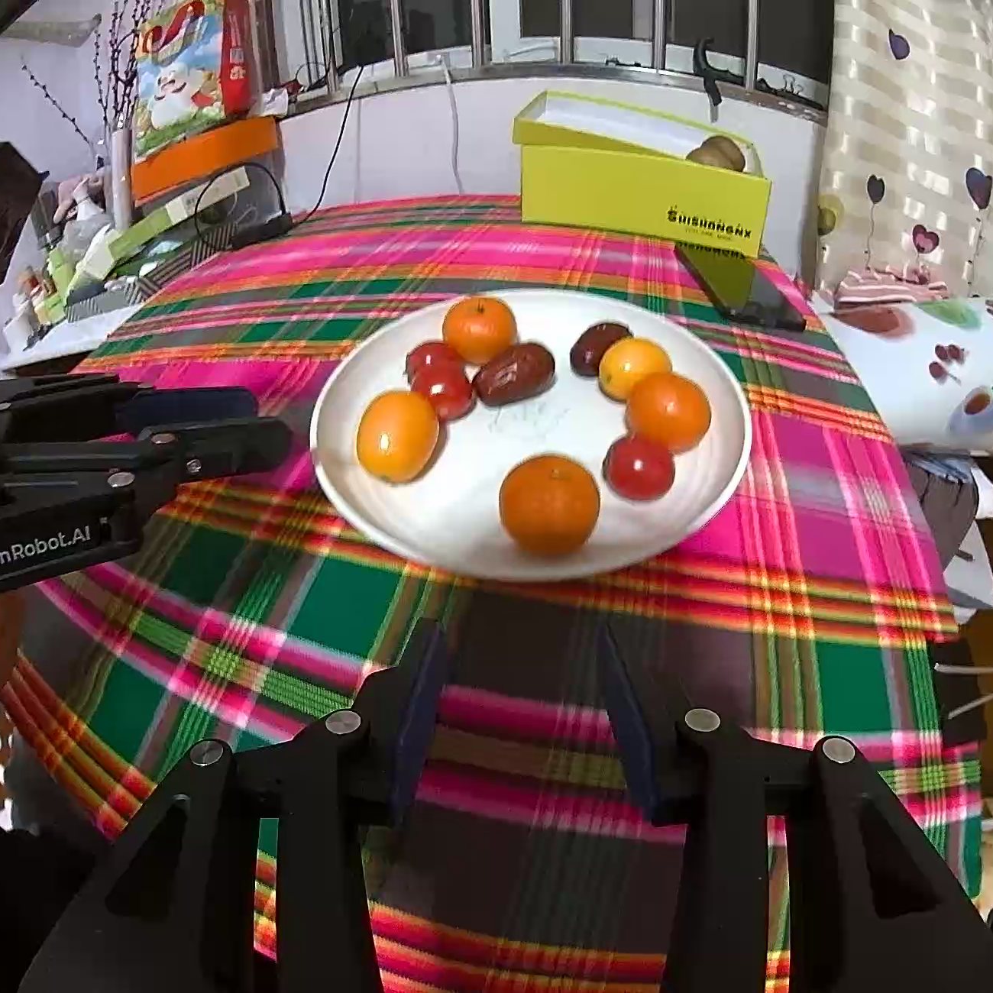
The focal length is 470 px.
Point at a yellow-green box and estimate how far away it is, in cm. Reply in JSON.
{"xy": [598, 163], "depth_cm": 38.4}
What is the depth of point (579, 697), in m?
0.139
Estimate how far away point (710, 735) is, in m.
0.070
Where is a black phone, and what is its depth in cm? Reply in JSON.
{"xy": [739, 287], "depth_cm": 32.4}
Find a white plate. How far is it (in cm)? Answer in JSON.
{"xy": [441, 519], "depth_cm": 18.3}
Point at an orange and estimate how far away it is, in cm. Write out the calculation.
Pixel: (548, 498)
Opposite edges: (549, 454), (549, 556)
Size in pixels = 556 - 454 = 102 px
Real size ~ 3.4 cm
Depth = focal length * real size / size in pixels = 470 * 3.4 / 102 = 15.7 cm
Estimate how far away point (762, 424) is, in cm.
22.1
